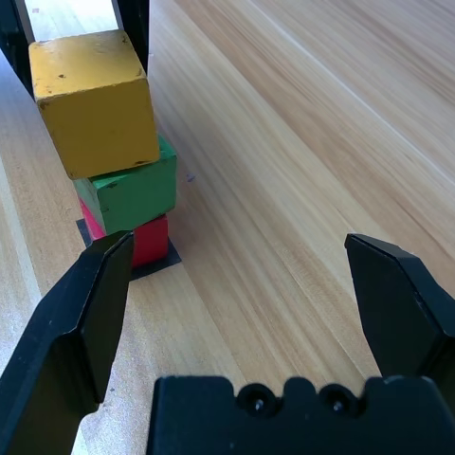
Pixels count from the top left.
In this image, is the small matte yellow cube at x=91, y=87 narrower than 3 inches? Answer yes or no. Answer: Yes.
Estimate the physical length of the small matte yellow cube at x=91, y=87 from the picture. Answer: I make the small matte yellow cube at x=91, y=87 about 2.2 inches.
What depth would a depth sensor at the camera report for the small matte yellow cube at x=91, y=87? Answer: Approximately 5.0 inches.
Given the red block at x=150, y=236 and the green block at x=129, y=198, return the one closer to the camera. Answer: That would be the green block.
